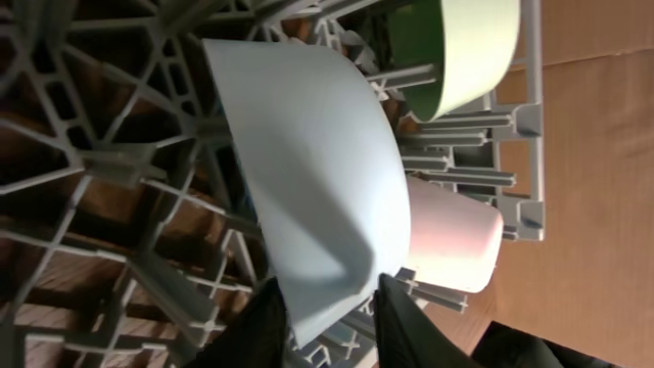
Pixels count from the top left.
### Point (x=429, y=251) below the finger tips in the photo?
no

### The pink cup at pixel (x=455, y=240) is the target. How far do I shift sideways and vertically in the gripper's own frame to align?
right by 8.3 cm; down by 5.0 cm

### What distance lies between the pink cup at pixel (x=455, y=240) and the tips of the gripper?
14.3 cm

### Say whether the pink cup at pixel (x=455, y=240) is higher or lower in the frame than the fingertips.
higher

